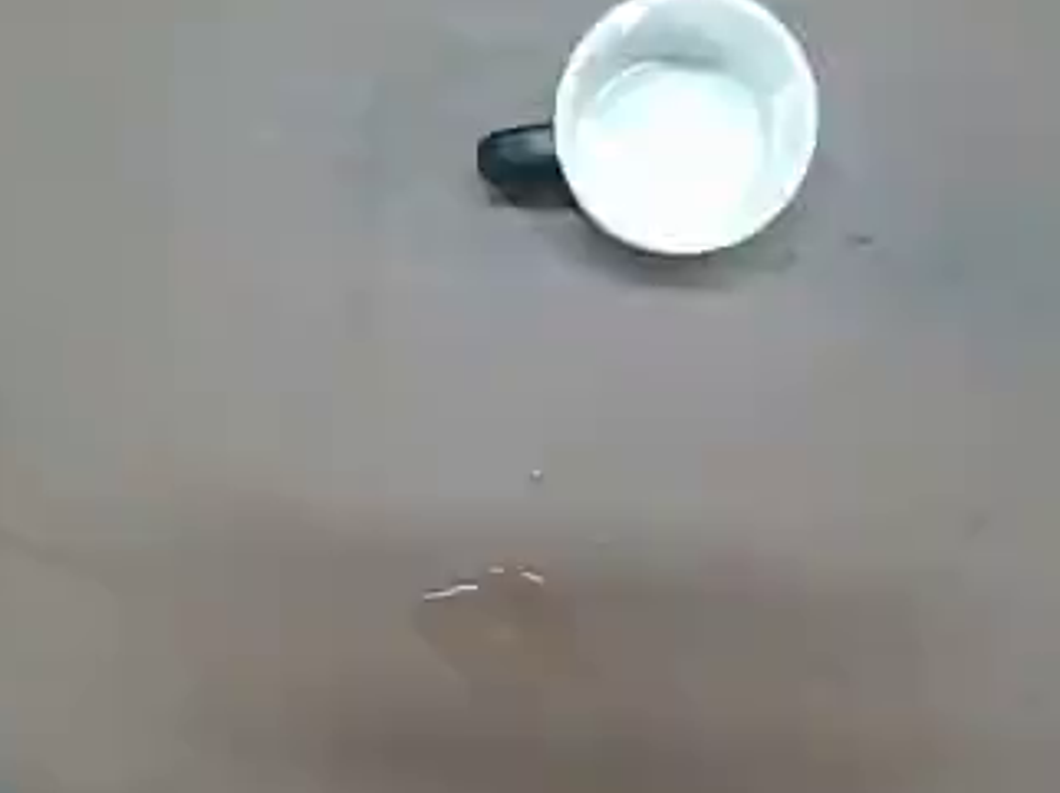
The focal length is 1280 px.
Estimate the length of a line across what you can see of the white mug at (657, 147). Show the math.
Actual size ~ 9.5 cm
Edge pixels: (590, 217), (778, 23)
Apparent size = sqrt((778 - 590)**2 + (217 - 23)**2) = 270 px
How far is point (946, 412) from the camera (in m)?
0.57
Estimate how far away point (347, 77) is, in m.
0.55
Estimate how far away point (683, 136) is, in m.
0.53
